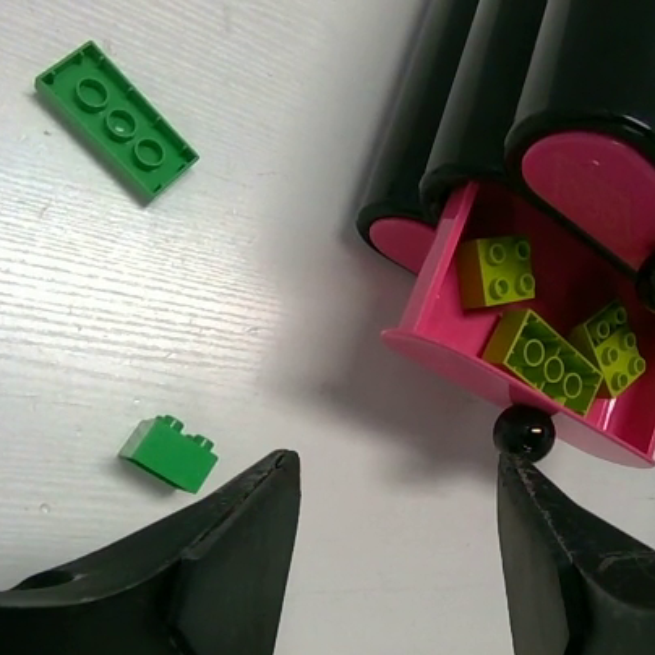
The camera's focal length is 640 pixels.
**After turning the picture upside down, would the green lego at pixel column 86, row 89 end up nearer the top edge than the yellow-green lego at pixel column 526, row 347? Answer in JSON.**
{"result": "no"}

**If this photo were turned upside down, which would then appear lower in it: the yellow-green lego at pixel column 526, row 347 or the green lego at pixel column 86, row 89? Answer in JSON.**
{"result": "the green lego"}

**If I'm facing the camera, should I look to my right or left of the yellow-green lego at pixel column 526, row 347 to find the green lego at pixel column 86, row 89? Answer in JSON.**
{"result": "right"}

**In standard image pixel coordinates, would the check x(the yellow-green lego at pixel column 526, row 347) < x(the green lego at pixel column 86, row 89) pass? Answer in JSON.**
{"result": "no"}

